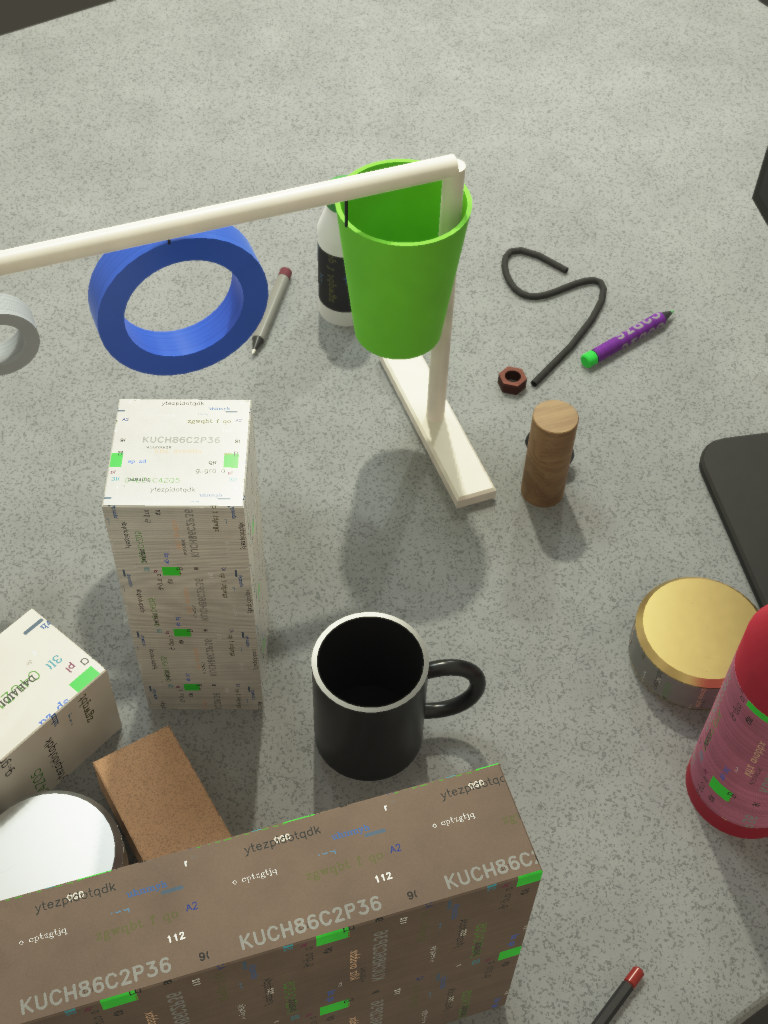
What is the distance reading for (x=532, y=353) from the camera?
1038 millimetres

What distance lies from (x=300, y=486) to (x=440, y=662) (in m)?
0.23

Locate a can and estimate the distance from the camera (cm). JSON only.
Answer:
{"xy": [688, 638], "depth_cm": 83.2}

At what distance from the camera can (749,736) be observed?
0.71 m

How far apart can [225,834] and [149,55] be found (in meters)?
0.84

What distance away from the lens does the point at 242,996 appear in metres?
0.59

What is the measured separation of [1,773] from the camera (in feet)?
2.42

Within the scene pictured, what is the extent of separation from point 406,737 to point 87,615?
0.24 metres

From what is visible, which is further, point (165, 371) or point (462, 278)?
point (462, 278)

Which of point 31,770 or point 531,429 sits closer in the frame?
point 31,770

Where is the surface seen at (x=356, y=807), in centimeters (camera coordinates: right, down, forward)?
(-1.3, 13.4, 59.7)

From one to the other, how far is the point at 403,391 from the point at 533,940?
42.2 centimetres

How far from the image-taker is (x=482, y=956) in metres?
0.65

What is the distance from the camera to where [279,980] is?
58.5 cm

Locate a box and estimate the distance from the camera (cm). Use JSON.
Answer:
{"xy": [190, 550], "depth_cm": 70.1}

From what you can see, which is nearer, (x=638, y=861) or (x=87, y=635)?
(x=638, y=861)

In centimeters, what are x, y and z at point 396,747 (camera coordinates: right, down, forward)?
(0.7, 14.0, 77.9)

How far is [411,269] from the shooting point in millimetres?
814

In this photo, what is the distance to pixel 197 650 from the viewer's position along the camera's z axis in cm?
77.8
